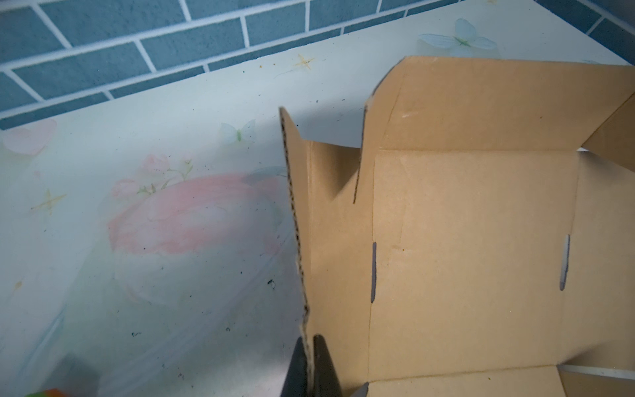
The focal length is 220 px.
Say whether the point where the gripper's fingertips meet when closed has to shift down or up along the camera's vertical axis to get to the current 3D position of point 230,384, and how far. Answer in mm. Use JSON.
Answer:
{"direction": "down", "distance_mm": 66}

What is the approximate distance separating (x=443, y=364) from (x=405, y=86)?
0.573ft

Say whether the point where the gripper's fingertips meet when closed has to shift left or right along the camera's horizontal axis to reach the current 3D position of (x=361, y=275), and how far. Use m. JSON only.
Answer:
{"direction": "right", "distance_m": 0.036}

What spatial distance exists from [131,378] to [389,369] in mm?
193

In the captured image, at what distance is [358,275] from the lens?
147 mm

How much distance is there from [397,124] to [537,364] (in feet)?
0.645

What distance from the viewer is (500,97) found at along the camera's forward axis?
12.0cm

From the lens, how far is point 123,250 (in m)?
0.207

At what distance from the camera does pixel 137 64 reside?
0.276 meters

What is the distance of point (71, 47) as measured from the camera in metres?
0.240

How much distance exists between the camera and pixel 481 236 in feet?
0.518

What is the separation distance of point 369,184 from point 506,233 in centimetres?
10.6

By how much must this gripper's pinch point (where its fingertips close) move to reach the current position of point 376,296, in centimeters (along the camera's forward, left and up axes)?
(6.2, -4.8, -0.1)

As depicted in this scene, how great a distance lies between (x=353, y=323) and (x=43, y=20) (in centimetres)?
38.2

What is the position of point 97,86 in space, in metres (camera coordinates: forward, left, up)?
(0.276, 0.261, 0.152)

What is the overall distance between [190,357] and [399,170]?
0.667 feet

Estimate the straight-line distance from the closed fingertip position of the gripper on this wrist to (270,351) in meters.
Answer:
0.100

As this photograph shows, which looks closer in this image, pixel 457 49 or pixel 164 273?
pixel 164 273

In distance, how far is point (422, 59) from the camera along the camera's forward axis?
0.339 ft

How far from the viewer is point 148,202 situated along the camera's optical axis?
0.227m

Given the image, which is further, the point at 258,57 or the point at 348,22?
the point at 348,22

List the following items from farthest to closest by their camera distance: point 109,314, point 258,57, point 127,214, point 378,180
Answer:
1. point 258,57
2. point 127,214
3. point 109,314
4. point 378,180

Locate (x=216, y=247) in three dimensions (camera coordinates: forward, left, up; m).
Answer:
(0.210, 0.087, -0.027)

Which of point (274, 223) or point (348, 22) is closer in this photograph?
point (274, 223)

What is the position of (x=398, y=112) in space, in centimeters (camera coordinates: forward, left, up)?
(12.5, -5.1, 5.5)

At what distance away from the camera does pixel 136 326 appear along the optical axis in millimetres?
182

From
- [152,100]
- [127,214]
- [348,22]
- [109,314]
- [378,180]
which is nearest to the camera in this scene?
[378,180]
